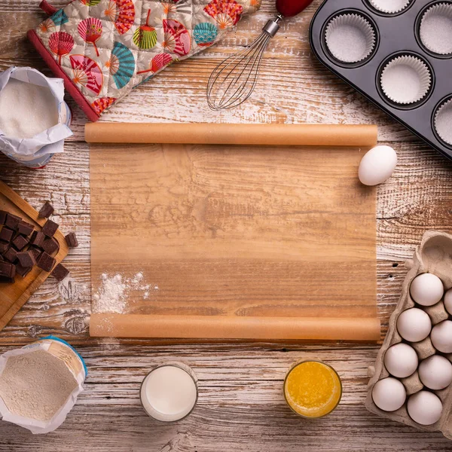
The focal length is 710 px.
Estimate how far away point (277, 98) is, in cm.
90.6
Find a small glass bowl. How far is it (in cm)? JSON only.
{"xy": [323, 364], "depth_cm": 87.5}
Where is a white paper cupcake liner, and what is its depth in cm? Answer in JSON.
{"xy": [349, 38], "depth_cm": 89.9}
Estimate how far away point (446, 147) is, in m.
0.884
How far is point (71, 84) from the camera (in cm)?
87.6
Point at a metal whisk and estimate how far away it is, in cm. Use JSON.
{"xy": [239, 71], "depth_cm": 90.9}
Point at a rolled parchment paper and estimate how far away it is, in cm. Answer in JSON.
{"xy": [232, 133], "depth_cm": 88.6}
